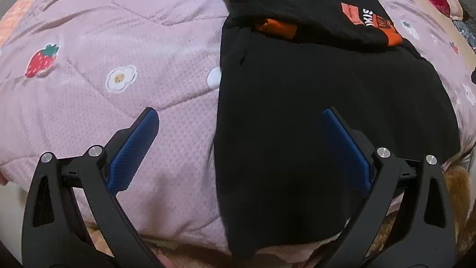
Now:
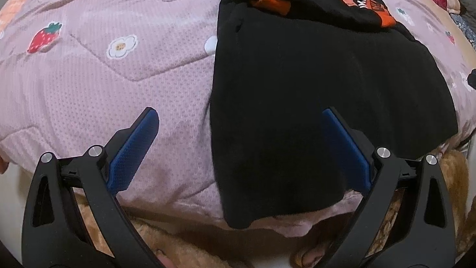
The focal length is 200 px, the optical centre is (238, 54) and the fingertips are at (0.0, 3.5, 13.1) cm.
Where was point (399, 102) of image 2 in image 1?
[404, 127]
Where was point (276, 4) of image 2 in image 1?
[281, 28]
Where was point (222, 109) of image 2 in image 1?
[227, 151]
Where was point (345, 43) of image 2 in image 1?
[352, 69]
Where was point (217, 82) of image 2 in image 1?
[221, 121]
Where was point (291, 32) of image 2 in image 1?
[297, 61]
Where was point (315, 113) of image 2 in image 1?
[318, 140]
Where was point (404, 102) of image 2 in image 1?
[409, 126]
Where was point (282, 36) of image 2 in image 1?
[288, 66]
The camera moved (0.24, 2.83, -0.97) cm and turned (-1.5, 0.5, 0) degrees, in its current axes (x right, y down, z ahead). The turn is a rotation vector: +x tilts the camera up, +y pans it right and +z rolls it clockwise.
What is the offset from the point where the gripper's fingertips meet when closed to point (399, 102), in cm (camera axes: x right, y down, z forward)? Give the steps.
Same point in image 1: (404, 127)
Lens distortion: too large to triangulate
Depth ≈ 19.1 cm
Right of the camera ≈ 20.8 cm
Down from the camera ≈ 6.2 cm
Offset = (right, down, depth) − fingertips = (20.8, 6.2, 19.1) − (0.0, 3.5, 13.1) = (20.8, 2.7, 6.0) cm
If I closed now, would that point be between the fingertips? no
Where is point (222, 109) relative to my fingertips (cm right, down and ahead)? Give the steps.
Same point in image 1: (227, 151)
Lens distortion: too large to triangulate
Depth ≈ 15.7 cm
Right of the camera ≈ -1.3 cm
Down from the camera ≈ 4.5 cm
Offset = (right, down, depth) − fingertips = (-1.3, 4.5, 15.7) − (0.0, 3.5, 13.1) = (-1.3, 1.0, 2.6) cm
If I closed now, would that point be between the fingertips? no
